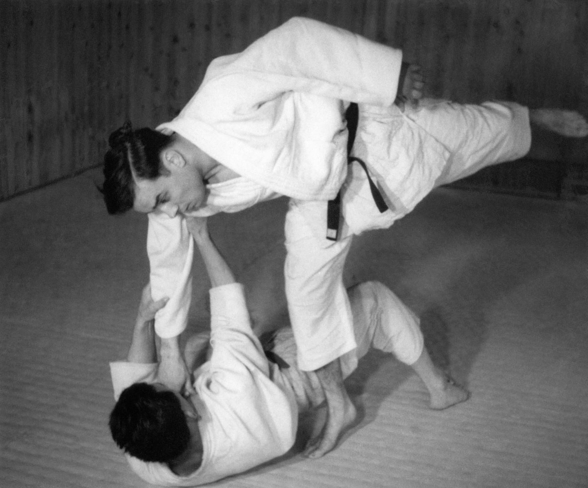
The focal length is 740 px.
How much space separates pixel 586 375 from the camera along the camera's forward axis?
7.69ft

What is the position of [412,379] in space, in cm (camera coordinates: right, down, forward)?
(37, 43, 234)

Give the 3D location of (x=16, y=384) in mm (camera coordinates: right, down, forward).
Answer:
(-849, 430, 2268)

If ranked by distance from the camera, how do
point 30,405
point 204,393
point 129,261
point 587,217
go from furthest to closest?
point 587,217
point 129,261
point 30,405
point 204,393

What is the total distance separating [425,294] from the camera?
9.71 ft

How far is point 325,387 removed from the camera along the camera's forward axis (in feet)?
6.56

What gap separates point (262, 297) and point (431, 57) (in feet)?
8.52

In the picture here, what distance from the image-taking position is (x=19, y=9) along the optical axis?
4.15 metres

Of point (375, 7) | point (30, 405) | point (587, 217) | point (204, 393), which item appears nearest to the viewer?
point (204, 393)

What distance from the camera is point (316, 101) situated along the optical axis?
1.71 meters

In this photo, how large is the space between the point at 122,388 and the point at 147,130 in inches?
26.0

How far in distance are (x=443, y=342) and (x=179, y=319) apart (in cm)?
101

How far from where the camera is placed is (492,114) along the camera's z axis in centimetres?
203

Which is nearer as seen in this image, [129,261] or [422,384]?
[422,384]

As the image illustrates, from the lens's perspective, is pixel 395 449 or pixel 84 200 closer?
pixel 395 449

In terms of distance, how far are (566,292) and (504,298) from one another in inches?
10.7

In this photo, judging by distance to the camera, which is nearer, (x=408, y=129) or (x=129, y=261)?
(x=408, y=129)

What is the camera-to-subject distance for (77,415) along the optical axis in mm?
2100

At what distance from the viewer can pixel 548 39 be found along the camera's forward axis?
15.2ft

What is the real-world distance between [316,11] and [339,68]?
11.6ft

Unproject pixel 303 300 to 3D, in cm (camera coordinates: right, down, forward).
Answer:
(3, 15, 193)

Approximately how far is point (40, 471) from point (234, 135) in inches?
38.2

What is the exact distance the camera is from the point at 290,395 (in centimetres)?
193
